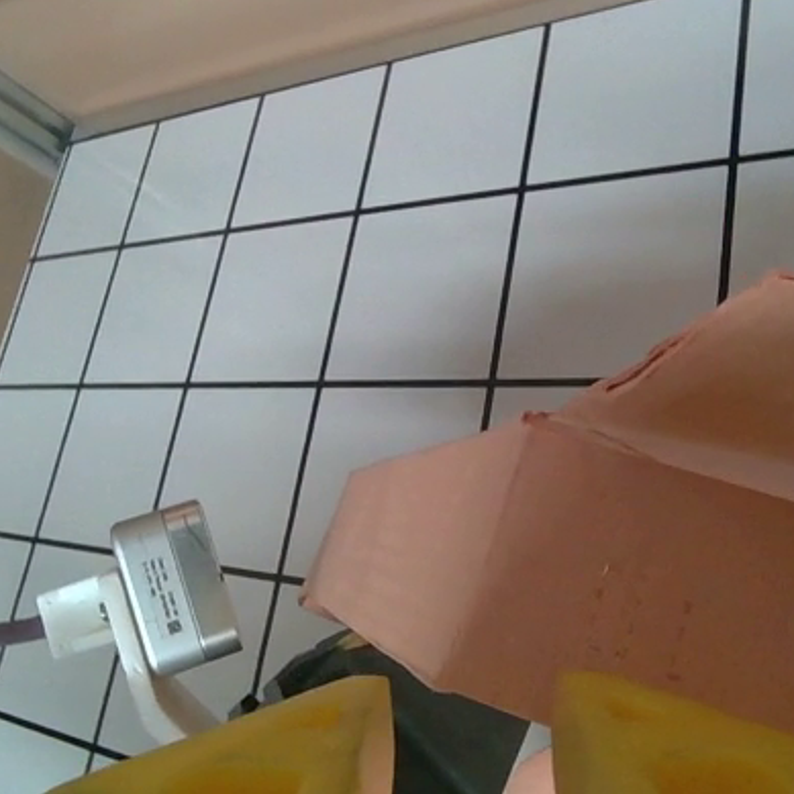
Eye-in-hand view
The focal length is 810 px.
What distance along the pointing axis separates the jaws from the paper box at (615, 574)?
2.4cm
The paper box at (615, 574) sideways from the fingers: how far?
right by 2.1cm
